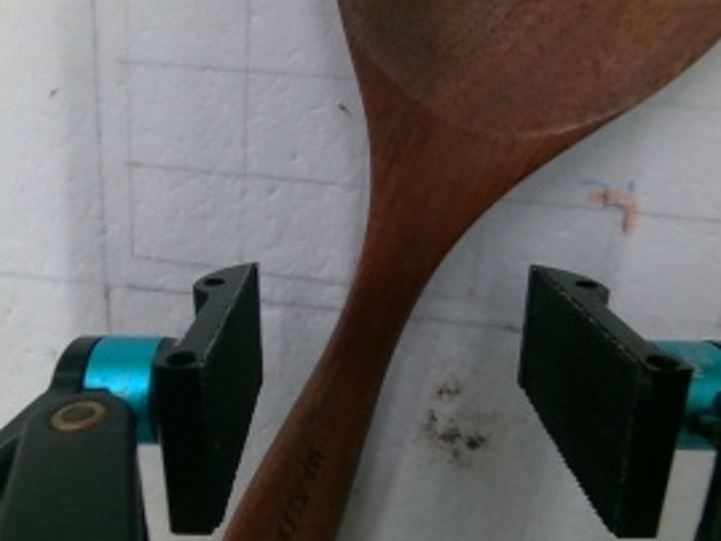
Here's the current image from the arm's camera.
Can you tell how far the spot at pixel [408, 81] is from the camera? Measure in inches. 3.8 in
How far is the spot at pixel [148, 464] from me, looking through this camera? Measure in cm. 12.5 cm
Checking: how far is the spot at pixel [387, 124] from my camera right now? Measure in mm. 97 mm
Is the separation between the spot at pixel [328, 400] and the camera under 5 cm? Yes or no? no
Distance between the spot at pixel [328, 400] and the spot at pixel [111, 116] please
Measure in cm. 7.1 cm
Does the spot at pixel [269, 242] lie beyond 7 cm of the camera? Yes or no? yes
